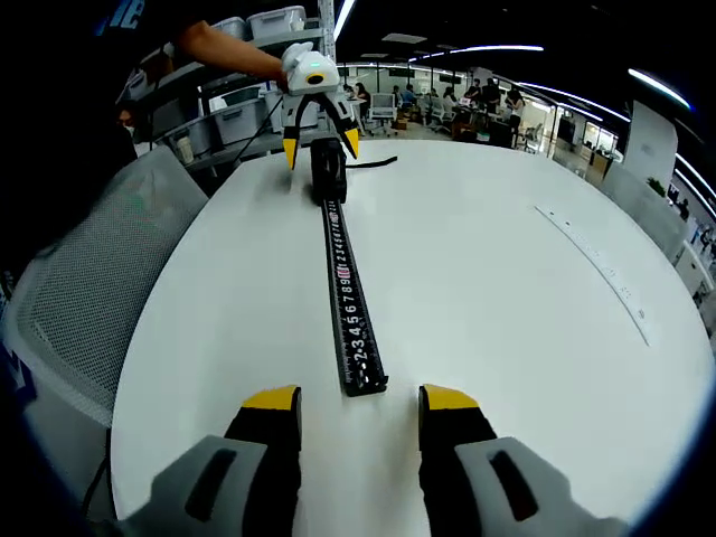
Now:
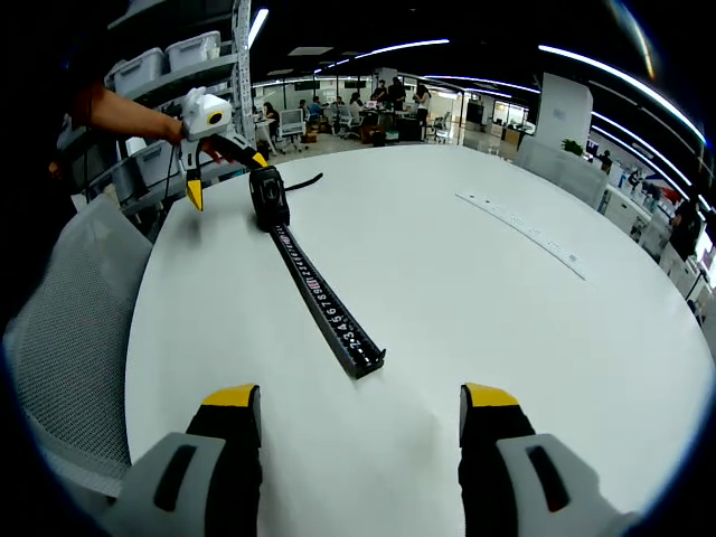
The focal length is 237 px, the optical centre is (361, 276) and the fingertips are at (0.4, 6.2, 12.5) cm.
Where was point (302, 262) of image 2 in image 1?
[342, 245]
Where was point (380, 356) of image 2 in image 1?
[383, 381]
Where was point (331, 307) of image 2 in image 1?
[353, 303]
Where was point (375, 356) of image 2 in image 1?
[377, 378]
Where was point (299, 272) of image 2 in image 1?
[333, 256]
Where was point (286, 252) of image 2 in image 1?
[330, 231]
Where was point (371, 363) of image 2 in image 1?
[369, 385]
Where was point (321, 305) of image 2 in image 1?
[341, 300]
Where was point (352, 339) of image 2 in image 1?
[360, 349]
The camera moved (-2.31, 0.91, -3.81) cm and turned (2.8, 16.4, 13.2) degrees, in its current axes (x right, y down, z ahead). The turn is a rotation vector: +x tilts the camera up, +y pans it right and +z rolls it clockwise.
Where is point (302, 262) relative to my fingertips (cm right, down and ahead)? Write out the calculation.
Same point in image 1: (342, 245)
Lens distortion: small
Corrected for the turn = (342, 245) rotated by (-2.8, -16.4, -13.2) degrees = (265, 269)
Shift in x = 265 - 302 = -37 px
Pixels from centre = 265 - 361 = -96 px
Depth = (focal length * move right - pixels from centre * move ahead) / shift = (237 * (-2.31) - (-96) * (-3.81)) / (-37) = (-547.47 - 365.76) / (-37) = -913.23 / (-37) = 24.7 cm
Right of the camera: about -6.3 cm
Down from the camera: about -1.5 cm
From the fingertips = (right, down, depth) - fingertips = (-6.3, -1.5, 24.7) - (0.4, 6.2, 12.5) = (-6.7, -7.7, 12.2) cm
Between the fingers? no
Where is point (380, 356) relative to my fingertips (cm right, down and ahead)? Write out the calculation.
Same point in image 1: (383, 381)
Lens distortion: small
Corrected for the turn = (383, 381) rotated by (-2.8, -16.4, -13.2) degrees = (340, 395)
Shift in x = 340 - 380 = -40 px
Pixels from centre = 340 - 361 = -21 px
Depth = (focal length * move right - pixels from centre * move ahead) / shift = (237 * (-2.31) - (-21) * (-3.81)) / (-40) = (-547.47 - 80.01) / (-40) = -627.48 / (-40) = 15.7 cm
Right of the camera: about 1.3 cm
Down from the camera: about 5.6 cm
From the fingertips = (right, down, depth) - fingertips = (1.3, 5.6, 15.7) - (0.4, 6.2, 12.5) = (0.9, -0.6, 3.2) cm
Between the fingers? no
